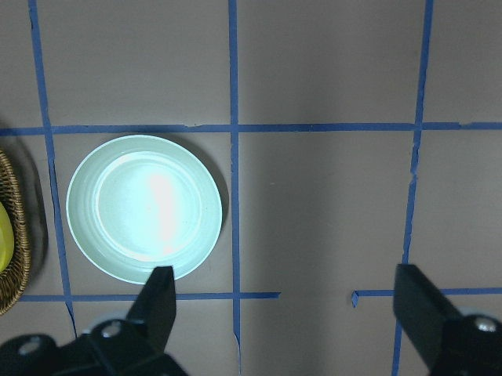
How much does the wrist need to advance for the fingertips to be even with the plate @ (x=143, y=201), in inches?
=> 12.7
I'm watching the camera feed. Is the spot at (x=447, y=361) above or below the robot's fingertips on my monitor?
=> below
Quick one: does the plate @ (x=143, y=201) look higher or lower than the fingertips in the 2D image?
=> higher
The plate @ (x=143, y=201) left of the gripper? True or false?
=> true
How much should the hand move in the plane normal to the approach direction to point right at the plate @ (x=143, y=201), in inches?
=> left: 6.7, then down: 1.9
